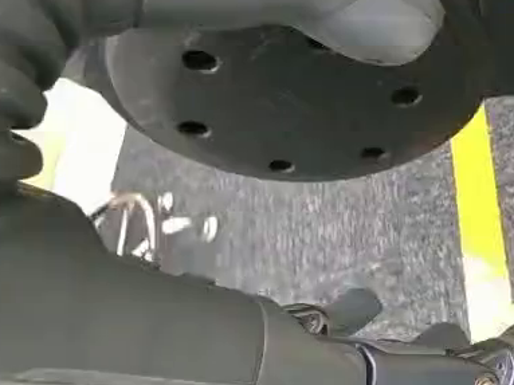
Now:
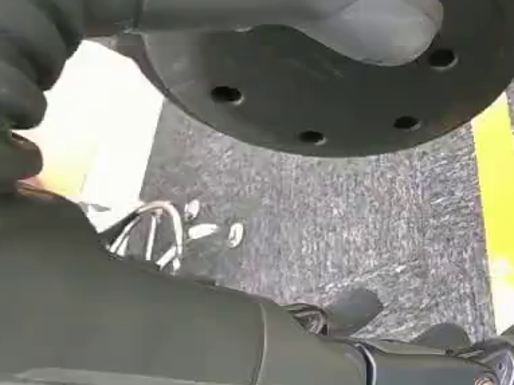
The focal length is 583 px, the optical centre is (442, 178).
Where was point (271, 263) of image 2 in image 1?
[246, 259]
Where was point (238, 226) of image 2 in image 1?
[212, 220]
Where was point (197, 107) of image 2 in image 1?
[164, 138]
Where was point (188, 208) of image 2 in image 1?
[161, 201]
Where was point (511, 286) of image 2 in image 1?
[486, 285]
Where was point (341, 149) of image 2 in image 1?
[309, 175]
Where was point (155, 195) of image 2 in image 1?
[126, 187]
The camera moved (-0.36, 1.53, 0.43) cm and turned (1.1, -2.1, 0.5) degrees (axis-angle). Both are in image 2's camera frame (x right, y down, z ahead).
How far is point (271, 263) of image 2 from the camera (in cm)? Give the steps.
Match in image 1: (246, 259)
Lens distortion: small
Without the rotation = (246, 259) rotated by (-1.1, 2.1, -0.5) degrees = (270, 271)
Parallax in y = 271 − 263 = 8 px, too small to triangulate
Depth by eye ≈ 107.4 cm
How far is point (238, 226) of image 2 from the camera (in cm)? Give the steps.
Match in image 1: (212, 220)
Lens distortion: small
Without the rotation = (212, 220) rotated by (-1.1, 2.1, -0.5) degrees = (236, 233)
Parallax in y = 233 − 226 = 7 px, too small to triangulate
Depth by eye ≈ 116.4 cm
